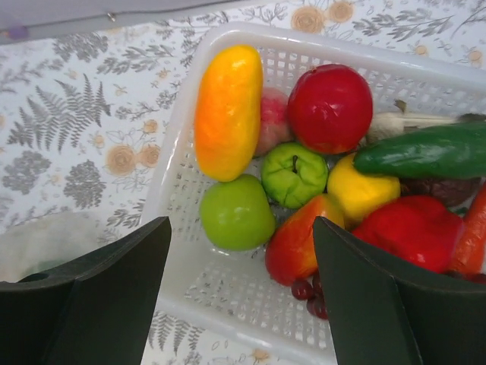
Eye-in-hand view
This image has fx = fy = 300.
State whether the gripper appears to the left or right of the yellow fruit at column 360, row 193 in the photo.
left
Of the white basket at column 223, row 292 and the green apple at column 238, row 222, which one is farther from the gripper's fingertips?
white basket
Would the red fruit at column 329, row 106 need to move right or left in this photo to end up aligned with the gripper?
left
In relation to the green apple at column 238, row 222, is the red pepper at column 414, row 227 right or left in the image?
right
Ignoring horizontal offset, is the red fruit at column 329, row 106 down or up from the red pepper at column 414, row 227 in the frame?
up
